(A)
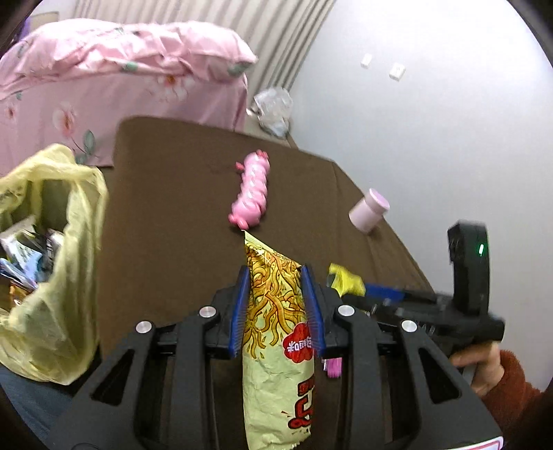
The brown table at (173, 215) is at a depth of 20 cm.
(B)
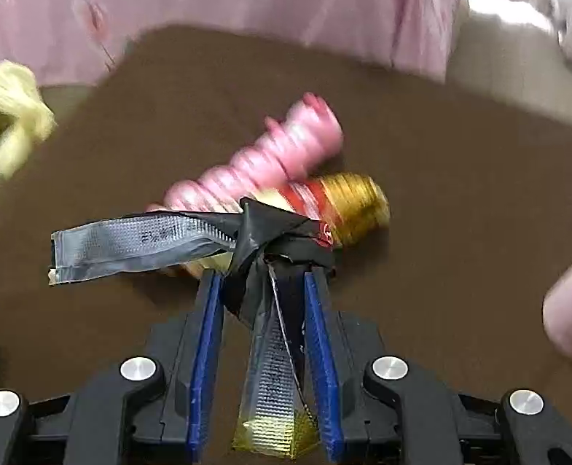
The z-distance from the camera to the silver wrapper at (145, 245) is 13 cm.
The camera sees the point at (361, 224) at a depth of 25 cm.
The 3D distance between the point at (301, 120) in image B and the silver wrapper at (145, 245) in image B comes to 20 cm.
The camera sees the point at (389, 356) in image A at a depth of 6 cm.
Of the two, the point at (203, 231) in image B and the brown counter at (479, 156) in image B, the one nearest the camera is the point at (203, 231) in image B.
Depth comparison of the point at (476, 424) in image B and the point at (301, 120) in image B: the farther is the point at (301, 120) in image B.
